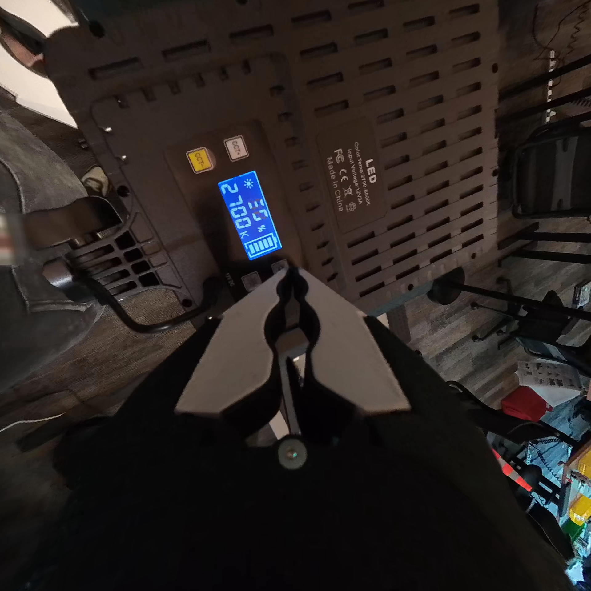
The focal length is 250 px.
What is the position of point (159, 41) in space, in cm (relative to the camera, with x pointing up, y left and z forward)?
(12.4, 6.6, 12.1)

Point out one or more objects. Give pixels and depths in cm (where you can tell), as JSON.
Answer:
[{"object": "black cable", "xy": [148, 328]}, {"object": "yellow button", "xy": [199, 160], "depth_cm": 13.1}, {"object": "white button", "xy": [236, 148], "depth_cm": 13.4}, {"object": "small grey button", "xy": [251, 281]}, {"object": "lit blue display", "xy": [249, 215], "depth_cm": 14.6}]

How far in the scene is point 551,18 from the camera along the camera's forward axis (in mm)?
1898

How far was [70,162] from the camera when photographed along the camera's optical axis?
1.11 metres

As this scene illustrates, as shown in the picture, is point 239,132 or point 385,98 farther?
point 385,98

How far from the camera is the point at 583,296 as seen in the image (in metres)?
3.15

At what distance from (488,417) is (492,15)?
2053mm

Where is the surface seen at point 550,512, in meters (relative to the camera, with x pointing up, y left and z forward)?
(-2.453, -2.880, 2.797)

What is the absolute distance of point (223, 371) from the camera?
0.244 ft

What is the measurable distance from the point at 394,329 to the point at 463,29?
1.10m

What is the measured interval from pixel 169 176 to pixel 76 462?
195.0 cm

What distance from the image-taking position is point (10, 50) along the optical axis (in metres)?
0.17

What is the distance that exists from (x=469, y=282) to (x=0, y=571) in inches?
148.19

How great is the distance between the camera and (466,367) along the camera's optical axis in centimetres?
267.5

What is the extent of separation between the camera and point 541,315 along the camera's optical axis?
6.804 ft

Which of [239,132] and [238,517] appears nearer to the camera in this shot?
[238,517]

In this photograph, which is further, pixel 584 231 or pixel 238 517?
pixel 584 231

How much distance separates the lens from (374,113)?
0.16 metres
